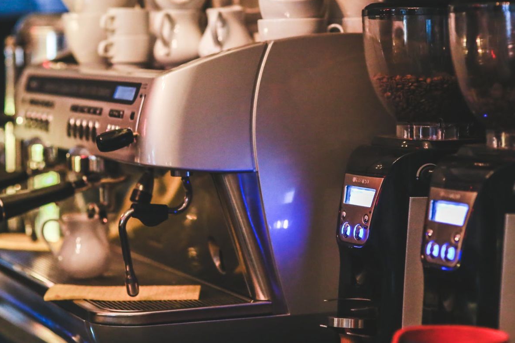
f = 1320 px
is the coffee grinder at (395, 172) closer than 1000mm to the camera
No
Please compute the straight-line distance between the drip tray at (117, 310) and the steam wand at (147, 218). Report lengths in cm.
15.6cm
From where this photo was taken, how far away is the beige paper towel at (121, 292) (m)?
2.209m
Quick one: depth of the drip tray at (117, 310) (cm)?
211.1cm
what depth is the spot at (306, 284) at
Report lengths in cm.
214.2cm
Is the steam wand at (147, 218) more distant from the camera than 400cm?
No
